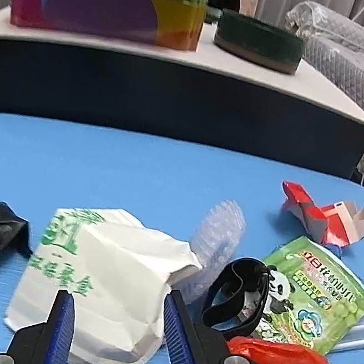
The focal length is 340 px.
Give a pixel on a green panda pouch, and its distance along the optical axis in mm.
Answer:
(314, 296), 256 mm

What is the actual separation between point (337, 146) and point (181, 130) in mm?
232

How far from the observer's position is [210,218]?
0.236 meters

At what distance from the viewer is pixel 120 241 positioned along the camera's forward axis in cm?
19.3

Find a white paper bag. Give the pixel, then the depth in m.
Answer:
(115, 279), 0.178 m

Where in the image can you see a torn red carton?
[325, 216]

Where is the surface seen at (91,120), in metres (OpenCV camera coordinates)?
(-0.110, -0.077, 0.409)

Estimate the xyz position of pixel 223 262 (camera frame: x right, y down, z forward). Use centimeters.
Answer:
(3.0, 5.4, 22.8)

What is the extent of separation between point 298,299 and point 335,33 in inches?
71.16

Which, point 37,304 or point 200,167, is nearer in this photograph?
point 37,304

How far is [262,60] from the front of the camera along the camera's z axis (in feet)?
1.541

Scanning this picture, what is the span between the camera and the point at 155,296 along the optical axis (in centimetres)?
17.2

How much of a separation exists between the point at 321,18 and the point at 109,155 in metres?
1.710

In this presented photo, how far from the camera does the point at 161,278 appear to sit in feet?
0.576

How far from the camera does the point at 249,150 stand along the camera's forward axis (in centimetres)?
45.3

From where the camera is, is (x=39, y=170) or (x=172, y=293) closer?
(x=172, y=293)

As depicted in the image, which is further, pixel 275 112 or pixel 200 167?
pixel 275 112

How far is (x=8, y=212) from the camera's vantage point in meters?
0.230

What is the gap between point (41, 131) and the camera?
1.181ft

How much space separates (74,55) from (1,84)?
10.0 cm
